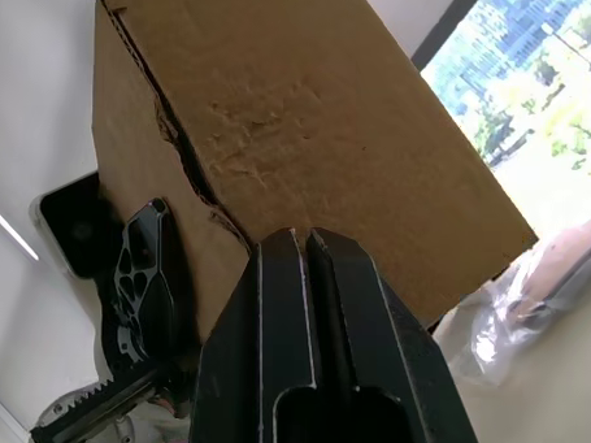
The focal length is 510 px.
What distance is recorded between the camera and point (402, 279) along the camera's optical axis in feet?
0.38

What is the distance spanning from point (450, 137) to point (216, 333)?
0.299ft

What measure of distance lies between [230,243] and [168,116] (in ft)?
0.11

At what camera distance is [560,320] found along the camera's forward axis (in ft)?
1.58

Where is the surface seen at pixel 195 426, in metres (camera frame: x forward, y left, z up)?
(0.061, 0.012, -0.024)

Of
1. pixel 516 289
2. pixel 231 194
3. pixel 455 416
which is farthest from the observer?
pixel 516 289

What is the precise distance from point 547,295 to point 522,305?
2.4cm

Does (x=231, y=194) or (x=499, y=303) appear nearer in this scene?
(x=231, y=194)

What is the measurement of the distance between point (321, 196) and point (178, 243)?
45mm

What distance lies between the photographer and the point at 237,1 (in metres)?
0.13

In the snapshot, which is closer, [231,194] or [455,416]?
[455,416]

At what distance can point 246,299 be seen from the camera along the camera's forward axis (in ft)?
0.24

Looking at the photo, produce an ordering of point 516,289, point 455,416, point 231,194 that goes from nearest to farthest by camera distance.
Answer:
point 455,416 < point 231,194 < point 516,289

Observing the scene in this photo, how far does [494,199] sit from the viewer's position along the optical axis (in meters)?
0.13

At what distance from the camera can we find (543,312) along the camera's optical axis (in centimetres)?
49.4

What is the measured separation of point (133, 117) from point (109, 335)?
0.11 m

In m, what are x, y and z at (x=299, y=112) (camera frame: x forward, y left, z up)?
(0.124, -0.001, 0.027)

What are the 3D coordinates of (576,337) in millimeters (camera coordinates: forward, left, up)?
(443, -239, -99)

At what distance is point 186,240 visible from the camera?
134 mm

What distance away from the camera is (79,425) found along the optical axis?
16.0 centimetres

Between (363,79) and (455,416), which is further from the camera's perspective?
(363,79)

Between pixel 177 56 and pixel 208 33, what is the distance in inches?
0.45

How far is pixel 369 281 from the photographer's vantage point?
0.08 meters
